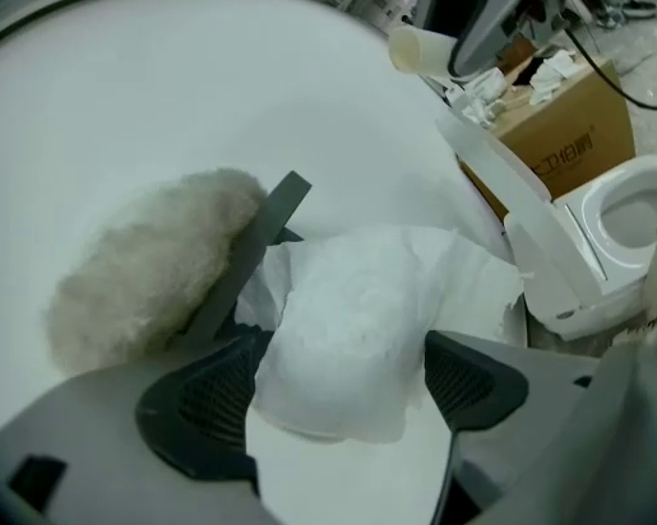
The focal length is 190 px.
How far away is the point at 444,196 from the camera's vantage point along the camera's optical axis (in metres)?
0.459

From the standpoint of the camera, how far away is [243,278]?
0.303 ft

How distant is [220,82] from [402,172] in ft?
1.319

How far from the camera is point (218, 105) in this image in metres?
0.212

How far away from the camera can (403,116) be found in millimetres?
491

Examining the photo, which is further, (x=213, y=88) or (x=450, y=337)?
(x=213, y=88)

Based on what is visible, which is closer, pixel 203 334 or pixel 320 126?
pixel 203 334

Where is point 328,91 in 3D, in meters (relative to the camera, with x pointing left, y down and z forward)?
(0.006, -0.395, 0.345)

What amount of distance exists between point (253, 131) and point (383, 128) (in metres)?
0.338

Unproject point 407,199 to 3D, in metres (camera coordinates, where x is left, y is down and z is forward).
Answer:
(-0.163, -0.129, 0.361)

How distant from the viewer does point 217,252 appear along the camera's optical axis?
0.272ft

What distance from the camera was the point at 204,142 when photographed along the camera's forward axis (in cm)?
19.3

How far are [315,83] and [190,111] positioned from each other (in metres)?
0.297

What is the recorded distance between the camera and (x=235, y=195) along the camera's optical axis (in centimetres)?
9.5

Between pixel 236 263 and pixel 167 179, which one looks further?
pixel 167 179

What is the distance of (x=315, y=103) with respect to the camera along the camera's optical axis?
31.0cm

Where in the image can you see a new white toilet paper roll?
(347, 328)

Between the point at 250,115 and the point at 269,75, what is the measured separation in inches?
5.95
